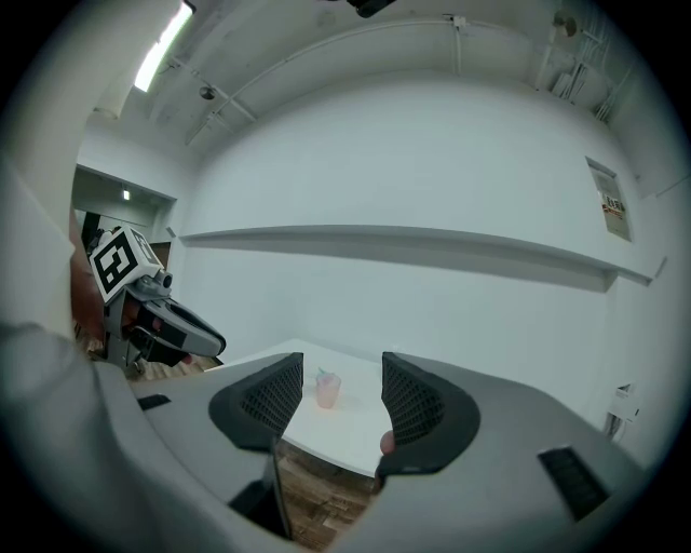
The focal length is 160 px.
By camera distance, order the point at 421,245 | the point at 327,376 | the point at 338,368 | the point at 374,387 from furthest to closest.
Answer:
the point at 421,245 > the point at 338,368 > the point at 374,387 > the point at 327,376

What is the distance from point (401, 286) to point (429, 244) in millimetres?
278

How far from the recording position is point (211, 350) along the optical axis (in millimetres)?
155

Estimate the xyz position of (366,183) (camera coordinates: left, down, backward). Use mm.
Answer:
(-133, -517, -848)

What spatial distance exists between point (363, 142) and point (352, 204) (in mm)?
483

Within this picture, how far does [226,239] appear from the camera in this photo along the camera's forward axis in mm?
1613

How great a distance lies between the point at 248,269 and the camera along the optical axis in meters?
1.374

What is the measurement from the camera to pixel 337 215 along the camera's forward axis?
891 mm

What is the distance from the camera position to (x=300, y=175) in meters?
1.052

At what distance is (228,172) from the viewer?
5.185ft

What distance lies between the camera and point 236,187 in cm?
140.8

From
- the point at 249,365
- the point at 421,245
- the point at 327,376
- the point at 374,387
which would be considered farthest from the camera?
the point at 421,245

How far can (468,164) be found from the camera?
0.640m

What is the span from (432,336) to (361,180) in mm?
940

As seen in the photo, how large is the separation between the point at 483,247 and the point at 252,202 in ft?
5.528

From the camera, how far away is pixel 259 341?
4.072ft

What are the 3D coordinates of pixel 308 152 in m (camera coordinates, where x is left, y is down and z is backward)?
(0.262, -0.925, -1.061)

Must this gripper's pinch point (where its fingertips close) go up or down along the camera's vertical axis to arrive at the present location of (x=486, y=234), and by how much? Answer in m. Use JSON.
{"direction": "up", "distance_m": 0.237}

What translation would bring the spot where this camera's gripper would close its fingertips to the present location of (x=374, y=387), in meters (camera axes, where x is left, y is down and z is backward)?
(-0.136, 0.412, -0.489)

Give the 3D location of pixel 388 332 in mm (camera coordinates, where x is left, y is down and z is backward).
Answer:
(-250, 317, -861)

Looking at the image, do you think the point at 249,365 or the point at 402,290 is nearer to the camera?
the point at 249,365

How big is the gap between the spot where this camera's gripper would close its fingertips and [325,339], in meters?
0.971

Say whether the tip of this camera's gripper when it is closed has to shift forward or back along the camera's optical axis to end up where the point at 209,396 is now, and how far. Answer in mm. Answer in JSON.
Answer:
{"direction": "back", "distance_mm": 61}

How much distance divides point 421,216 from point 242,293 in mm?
1537

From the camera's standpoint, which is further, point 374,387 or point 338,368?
point 338,368

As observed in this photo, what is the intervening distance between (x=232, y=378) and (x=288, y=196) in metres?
1.221
